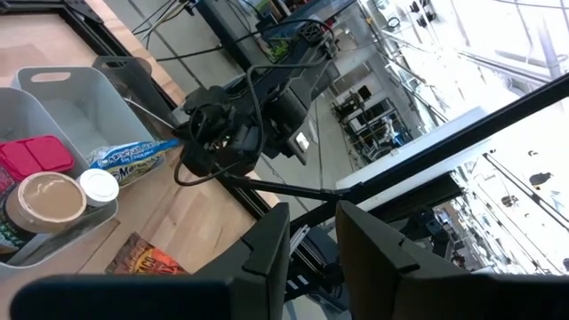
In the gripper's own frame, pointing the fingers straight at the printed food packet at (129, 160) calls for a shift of 22.7 centimetres left and 7.6 centimetres down.
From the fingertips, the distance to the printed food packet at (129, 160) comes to 36.3 centimetres.
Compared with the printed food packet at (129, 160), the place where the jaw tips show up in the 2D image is lower.
